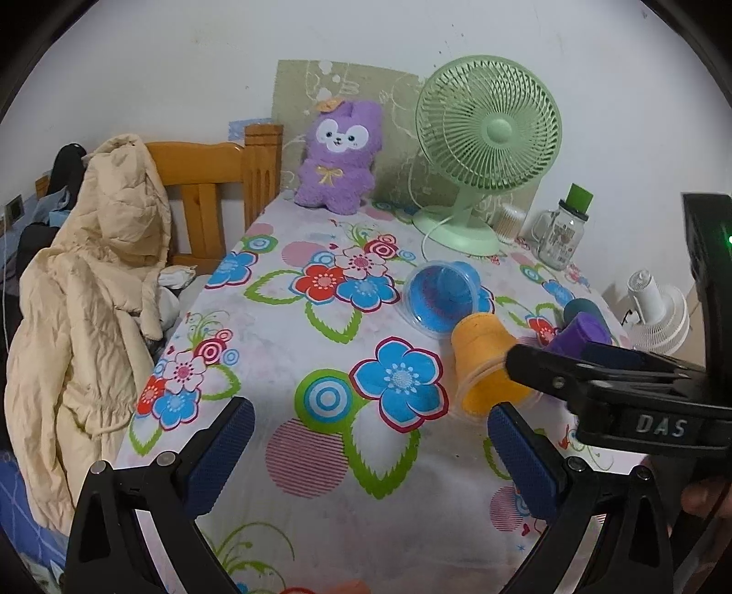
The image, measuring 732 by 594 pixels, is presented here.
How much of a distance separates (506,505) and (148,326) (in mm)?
504

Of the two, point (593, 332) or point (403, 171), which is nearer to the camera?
point (593, 332)

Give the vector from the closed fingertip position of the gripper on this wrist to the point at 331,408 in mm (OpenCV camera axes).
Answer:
(-28, 34, 77)

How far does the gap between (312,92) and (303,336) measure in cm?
47.4

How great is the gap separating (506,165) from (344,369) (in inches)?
13.40

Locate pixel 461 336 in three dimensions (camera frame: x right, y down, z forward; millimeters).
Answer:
(81, 15, 234)

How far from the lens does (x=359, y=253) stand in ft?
1.25

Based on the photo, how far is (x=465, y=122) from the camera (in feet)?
0.92

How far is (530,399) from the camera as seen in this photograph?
0.20 meters

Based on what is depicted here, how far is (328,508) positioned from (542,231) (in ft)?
1.98

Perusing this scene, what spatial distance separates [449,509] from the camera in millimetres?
158

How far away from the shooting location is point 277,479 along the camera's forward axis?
0.16 metres

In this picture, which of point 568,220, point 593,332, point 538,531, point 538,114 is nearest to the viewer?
point 538,531

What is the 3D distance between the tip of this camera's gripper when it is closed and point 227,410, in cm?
6.5

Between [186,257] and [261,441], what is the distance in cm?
62.0

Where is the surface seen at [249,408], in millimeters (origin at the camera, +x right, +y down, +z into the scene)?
(-50, 37, 105)

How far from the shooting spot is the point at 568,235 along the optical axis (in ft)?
1.45

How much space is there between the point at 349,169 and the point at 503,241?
34.6 centimetres

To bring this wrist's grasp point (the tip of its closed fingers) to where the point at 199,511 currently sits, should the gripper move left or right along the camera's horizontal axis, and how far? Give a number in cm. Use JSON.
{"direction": "left", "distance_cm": 5.0}

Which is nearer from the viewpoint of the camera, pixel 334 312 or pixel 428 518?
pixel 428 518

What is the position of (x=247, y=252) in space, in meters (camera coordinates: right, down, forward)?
(-0.159, -0.087, 0.339)

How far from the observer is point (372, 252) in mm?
389

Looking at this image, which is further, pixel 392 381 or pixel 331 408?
pixel 392 381

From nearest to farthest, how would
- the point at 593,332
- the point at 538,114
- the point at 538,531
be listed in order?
the point at 538,531, the point at 593,332, the point at 538,114

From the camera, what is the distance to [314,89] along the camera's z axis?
397 millimetres

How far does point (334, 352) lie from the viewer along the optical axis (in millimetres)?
247

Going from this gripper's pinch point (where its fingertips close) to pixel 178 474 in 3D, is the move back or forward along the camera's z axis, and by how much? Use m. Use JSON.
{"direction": "back", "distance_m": 0.072}
